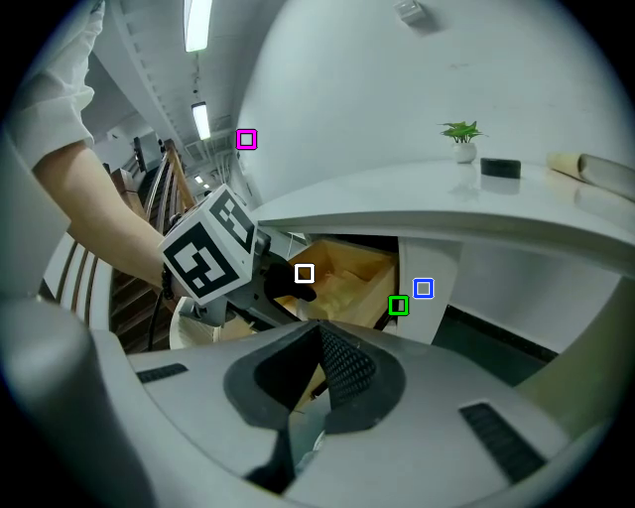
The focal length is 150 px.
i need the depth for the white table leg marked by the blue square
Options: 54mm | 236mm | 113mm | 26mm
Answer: 236mm
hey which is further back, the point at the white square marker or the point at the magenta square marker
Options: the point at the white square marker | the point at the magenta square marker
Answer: the point at the magenta square marker
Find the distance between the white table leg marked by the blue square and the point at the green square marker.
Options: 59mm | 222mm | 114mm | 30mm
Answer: 59mm
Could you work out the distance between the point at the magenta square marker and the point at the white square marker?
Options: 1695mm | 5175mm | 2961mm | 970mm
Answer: 2961mm
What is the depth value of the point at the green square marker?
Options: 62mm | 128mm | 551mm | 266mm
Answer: 266mm
